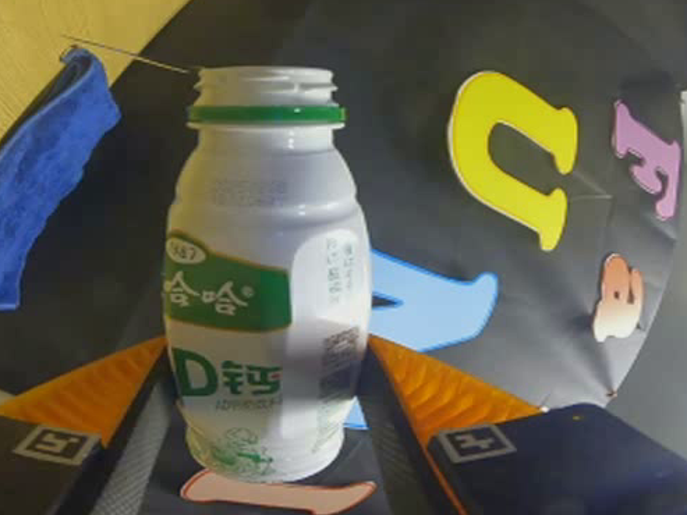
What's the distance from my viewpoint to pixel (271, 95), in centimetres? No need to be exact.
10
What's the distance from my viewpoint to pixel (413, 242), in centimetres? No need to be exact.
64
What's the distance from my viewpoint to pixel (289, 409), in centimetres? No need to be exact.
12
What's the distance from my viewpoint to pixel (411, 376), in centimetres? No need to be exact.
12
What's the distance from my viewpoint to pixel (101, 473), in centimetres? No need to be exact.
7
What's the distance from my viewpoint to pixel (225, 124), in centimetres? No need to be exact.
10
